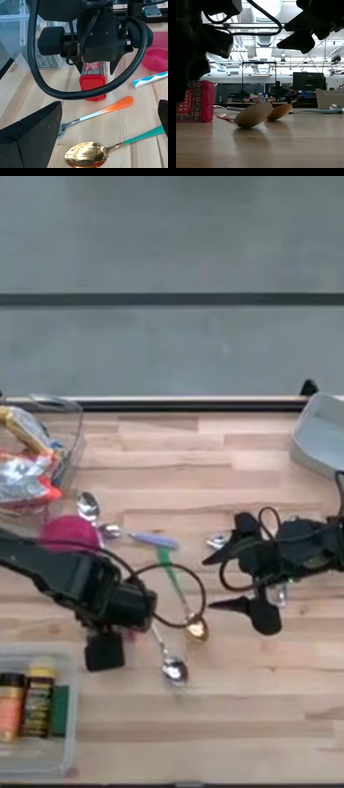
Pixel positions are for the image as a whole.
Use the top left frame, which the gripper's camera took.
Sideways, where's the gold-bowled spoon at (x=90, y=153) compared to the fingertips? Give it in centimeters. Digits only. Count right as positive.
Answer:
-2.4
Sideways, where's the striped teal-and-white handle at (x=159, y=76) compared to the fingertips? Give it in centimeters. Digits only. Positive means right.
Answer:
+11.7
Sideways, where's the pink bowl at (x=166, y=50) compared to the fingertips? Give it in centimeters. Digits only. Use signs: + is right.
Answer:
+16.5
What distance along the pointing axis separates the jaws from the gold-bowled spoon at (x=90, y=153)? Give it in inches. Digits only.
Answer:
3.0
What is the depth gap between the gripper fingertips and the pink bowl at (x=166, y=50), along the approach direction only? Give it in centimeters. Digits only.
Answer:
30.9
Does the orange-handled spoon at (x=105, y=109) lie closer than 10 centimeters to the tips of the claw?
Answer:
no
